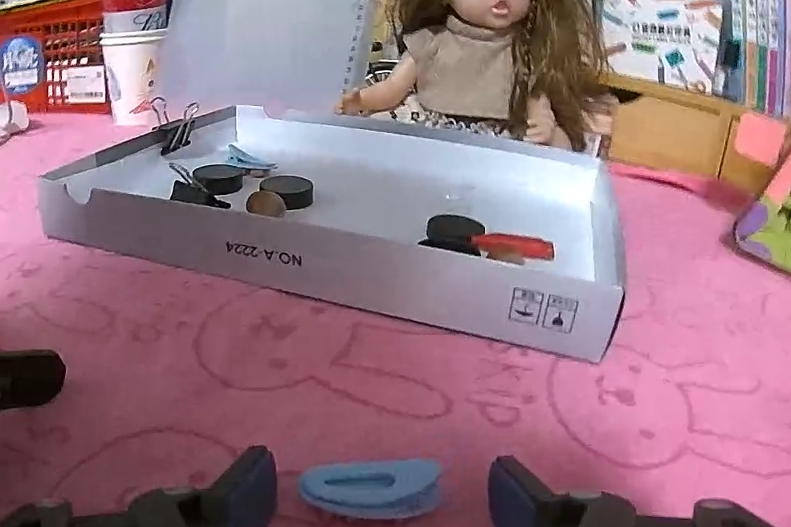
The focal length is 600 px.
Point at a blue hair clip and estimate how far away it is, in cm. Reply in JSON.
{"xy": [369, 488], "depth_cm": 16.1}
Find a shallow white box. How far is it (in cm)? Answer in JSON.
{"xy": [315, 284], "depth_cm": 26.1}
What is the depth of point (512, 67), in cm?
45.8
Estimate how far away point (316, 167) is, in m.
0.428
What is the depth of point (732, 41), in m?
0.466
